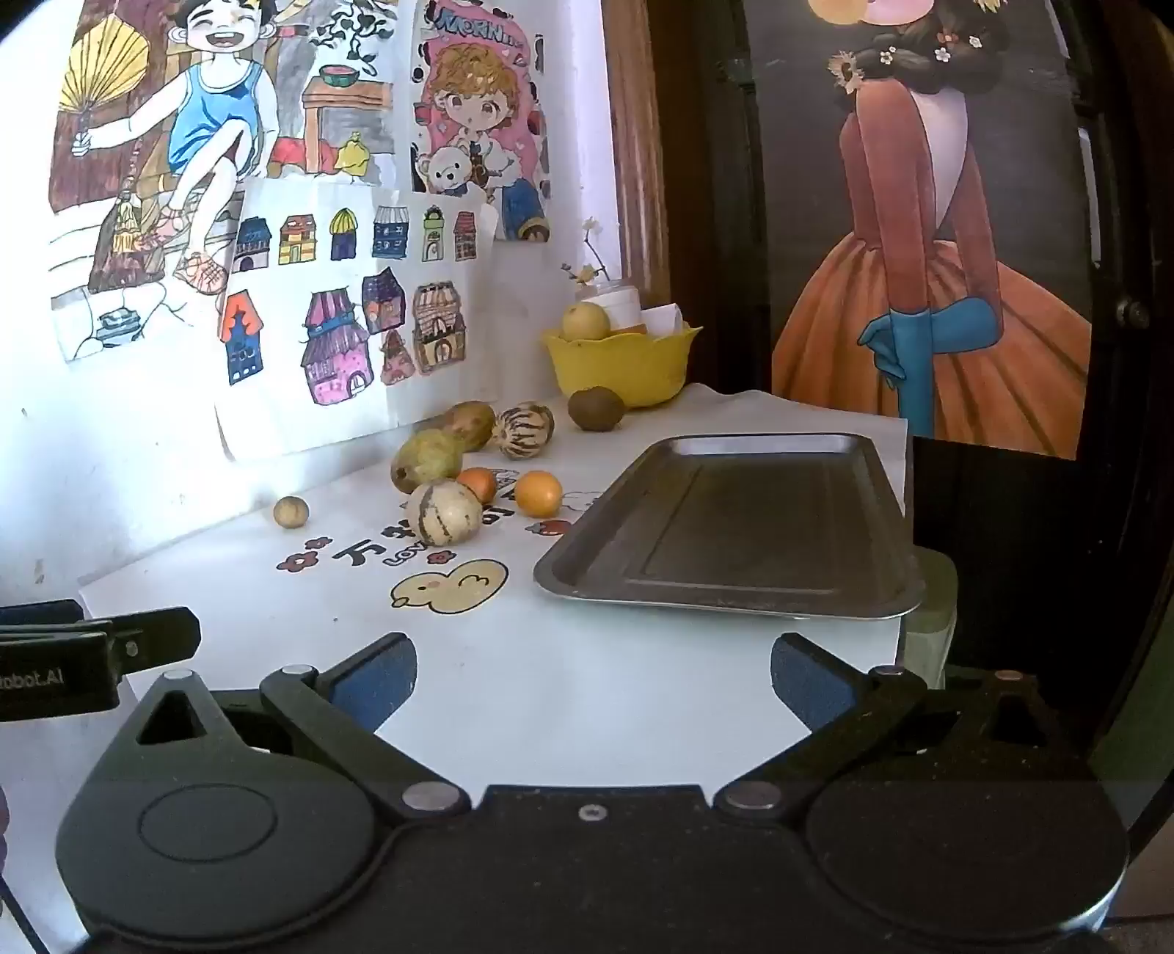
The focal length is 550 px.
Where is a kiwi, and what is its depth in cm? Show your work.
Location: (596, 408)
Edges: (567, 409), (625, 409)
Apparent span = 625 - 567 = 58 px
Actual span ≈ 6.4 cm
Depth = focal length · actual span / apparent span = 550 · 6.4 / 58 = 60.7 cm
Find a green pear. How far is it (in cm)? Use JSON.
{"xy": [426, 459], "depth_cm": 41.6}
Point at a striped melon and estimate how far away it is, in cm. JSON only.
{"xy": [445, 512], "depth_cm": 33.9}
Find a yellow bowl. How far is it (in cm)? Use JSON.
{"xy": [624, 364], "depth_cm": 62.7}
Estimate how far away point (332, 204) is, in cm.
41.9
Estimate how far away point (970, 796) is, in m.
0.05
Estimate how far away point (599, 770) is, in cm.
17.7
